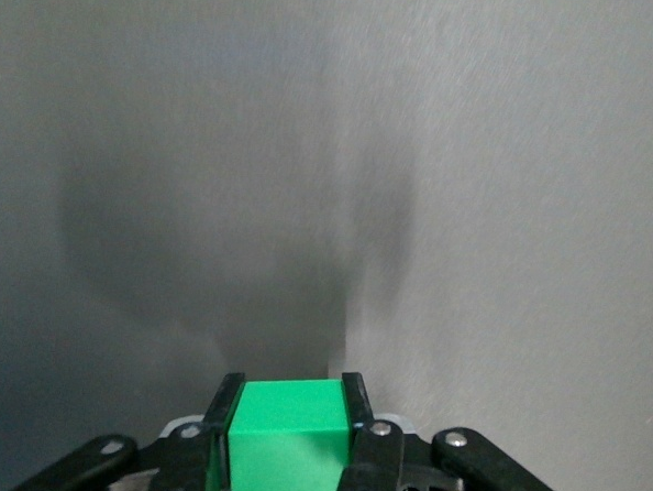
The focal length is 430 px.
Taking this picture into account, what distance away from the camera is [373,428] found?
0.383 feet

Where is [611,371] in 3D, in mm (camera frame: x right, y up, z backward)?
(120, -53, -178)

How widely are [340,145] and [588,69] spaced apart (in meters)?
0.099

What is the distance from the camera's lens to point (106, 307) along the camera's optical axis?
17.8 centimetres

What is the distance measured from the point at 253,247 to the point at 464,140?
9.4 centimetres

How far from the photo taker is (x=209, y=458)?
10.3cm

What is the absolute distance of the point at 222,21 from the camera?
6.47 inches

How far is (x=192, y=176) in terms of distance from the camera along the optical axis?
0.171m

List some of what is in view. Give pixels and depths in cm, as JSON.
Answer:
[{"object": "green cube", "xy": [288, 437], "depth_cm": 12.8}]

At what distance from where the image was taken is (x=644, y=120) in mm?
166

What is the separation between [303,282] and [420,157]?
0.068 metres

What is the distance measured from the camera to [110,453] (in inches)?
4.12

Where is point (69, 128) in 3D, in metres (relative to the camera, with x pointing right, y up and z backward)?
(-0.103, 0.047, -0.170)

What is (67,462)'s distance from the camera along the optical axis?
0.332 feet

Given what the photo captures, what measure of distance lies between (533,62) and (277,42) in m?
0.099

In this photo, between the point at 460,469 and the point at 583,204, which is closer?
the point at 460,469

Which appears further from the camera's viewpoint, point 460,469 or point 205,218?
point 205,218
